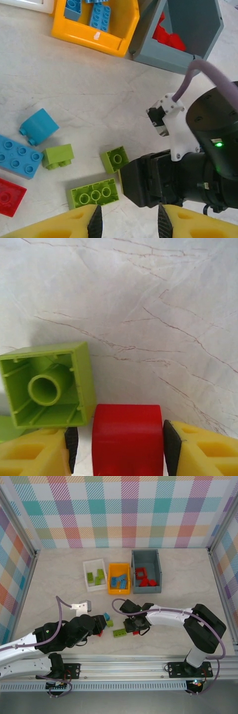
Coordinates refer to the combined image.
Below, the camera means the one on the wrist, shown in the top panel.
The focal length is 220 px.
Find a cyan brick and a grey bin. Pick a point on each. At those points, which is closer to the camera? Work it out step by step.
Cyan brick: pixel (38, 126), depth: about 26.3 cm
Grey bin: pixel (199, 24), depth: about 44.0 cm
Depths: 26.3 < 44.0
Closer: cyan brick
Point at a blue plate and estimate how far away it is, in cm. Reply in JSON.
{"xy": [8, 153], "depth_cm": 24.4}
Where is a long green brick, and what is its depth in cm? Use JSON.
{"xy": [94, 194], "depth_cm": 29.3}
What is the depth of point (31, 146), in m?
0.278
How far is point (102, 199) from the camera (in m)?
0.297
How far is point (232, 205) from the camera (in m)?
0.207
